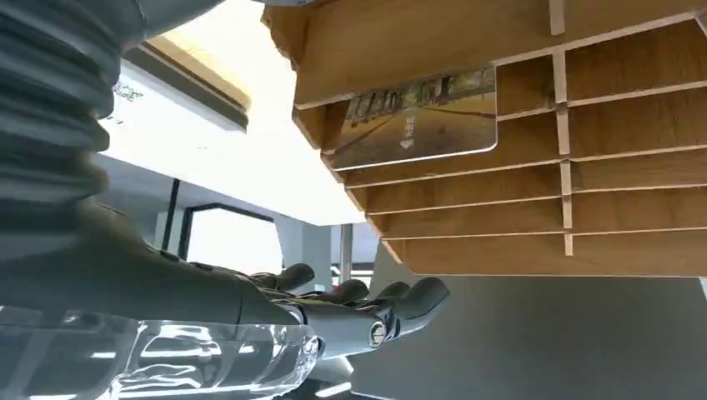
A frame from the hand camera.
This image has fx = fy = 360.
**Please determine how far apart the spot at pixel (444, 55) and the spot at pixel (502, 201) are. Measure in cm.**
7.5 centimeters

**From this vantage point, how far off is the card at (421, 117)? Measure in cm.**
11.3 centimeters

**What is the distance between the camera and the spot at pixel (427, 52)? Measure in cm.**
12.3 centimeters

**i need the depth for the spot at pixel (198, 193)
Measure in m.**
2.548 meters

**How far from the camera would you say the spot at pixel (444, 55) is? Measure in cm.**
12.0 centimeters

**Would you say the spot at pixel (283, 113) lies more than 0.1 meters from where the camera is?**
yes

